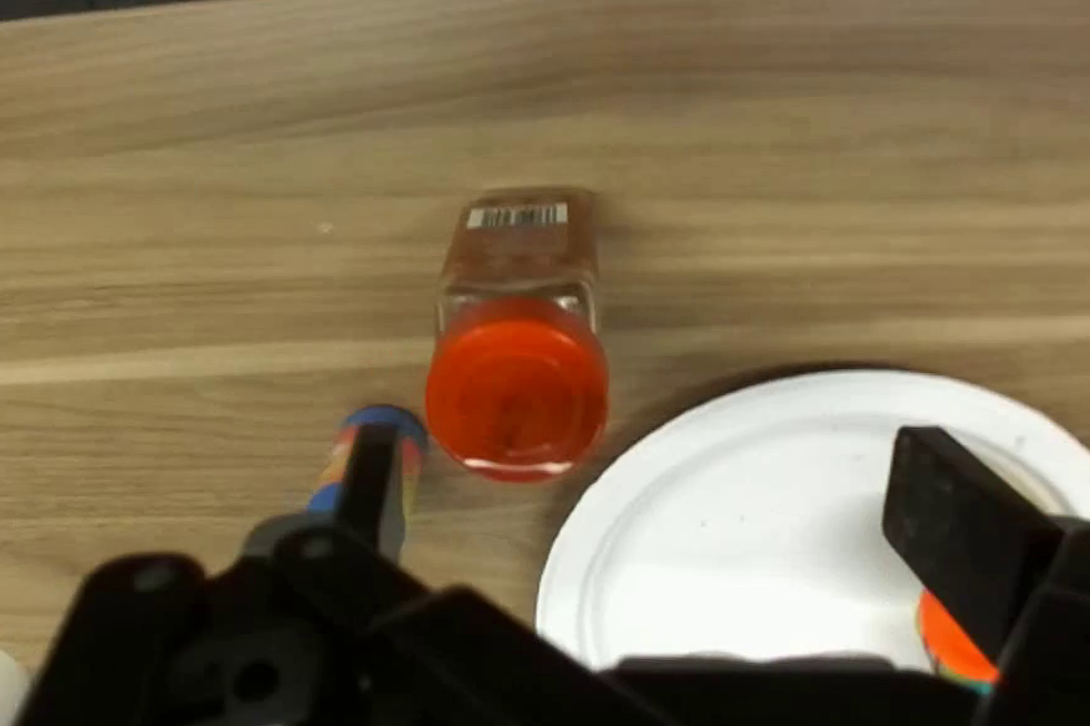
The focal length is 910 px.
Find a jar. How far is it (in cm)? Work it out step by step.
Location: (518, 383)
Edge pixels: (439, 334), (595, 334)
Apparent size = 595 - 439 = 156 px
Actual size ≈ 3.7 cm
Distance from the camera = focal length · actual size / apparent size = 910 · 3.7 / 156 = 21.6 cm
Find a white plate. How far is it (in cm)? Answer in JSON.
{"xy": [723, 553], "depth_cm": 35.2}
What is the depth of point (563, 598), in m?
0.343
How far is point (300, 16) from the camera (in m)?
0.284
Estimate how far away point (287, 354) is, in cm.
33.6
